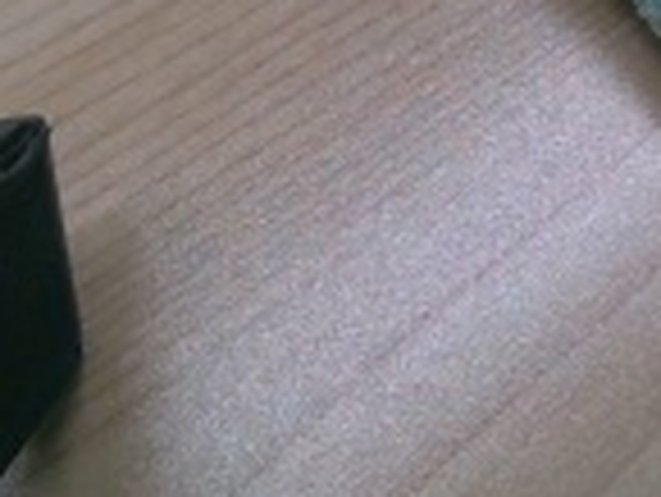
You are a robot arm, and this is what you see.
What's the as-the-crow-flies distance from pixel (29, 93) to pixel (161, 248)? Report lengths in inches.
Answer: 0.9
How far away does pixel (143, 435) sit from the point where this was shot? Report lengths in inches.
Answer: 3.9
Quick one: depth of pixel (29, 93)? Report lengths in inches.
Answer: 4.4
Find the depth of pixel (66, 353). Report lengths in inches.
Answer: 3.8
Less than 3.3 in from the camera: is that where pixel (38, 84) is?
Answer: no
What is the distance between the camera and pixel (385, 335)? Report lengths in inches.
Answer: 3.8
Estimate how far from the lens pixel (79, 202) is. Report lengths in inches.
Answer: 4.2
